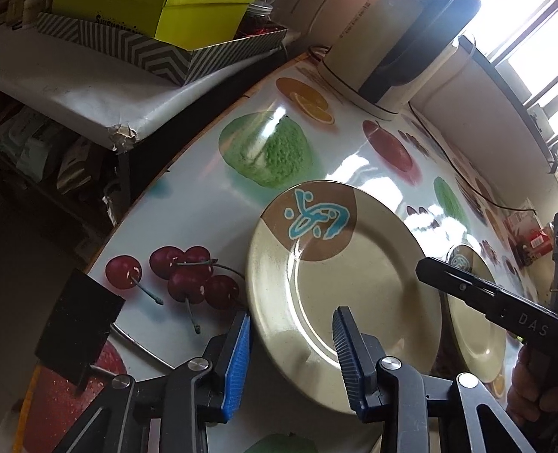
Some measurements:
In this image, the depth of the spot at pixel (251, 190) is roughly 169 mm.
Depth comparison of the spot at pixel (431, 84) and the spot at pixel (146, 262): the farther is the spot at pixel (431, 84).
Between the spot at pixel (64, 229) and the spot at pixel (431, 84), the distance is 887 mm.
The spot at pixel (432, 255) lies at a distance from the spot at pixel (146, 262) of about 239 mm.
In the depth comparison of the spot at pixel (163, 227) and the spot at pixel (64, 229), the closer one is the spot at pixel (163, 227).
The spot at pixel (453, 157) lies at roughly 448 mm from the camera.
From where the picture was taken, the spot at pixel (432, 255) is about 225 mm away.
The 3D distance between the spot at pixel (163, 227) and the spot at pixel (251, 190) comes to 62 mm.
